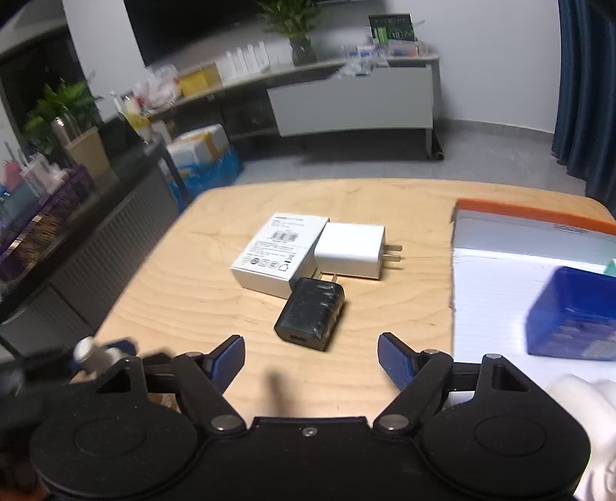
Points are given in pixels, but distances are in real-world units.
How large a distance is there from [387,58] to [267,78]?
0.497 m

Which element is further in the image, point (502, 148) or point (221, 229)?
point (502, 148)

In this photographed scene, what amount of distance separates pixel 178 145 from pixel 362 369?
1.241 metres

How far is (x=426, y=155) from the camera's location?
1.109m

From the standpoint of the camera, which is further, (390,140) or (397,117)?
(390,140)

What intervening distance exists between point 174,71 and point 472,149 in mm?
1563

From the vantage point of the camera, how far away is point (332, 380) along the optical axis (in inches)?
6.78

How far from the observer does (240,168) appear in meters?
1.308

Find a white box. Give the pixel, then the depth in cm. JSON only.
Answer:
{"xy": [277, 252], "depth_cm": 22.8}

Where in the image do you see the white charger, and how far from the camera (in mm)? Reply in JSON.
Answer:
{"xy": [352, 250], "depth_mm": 212}

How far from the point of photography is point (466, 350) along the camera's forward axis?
0.162 meters

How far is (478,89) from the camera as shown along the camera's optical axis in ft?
3.407

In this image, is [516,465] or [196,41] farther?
[196,41]

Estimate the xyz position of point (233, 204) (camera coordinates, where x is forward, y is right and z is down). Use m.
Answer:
(0.352, -0.098, -0.085)

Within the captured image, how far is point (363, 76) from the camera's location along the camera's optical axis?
811 mm

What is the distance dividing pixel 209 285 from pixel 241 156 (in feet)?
4.553

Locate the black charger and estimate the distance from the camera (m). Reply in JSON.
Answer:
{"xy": [311, 317], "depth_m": 0.184}

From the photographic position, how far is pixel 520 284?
179 millimetres

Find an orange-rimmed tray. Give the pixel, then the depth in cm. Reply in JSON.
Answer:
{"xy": [539, 216], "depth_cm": 16.9}

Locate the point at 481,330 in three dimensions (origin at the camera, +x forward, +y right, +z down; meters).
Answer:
(0.167, 0.116, 0.041)

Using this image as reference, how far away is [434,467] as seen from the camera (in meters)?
0.041
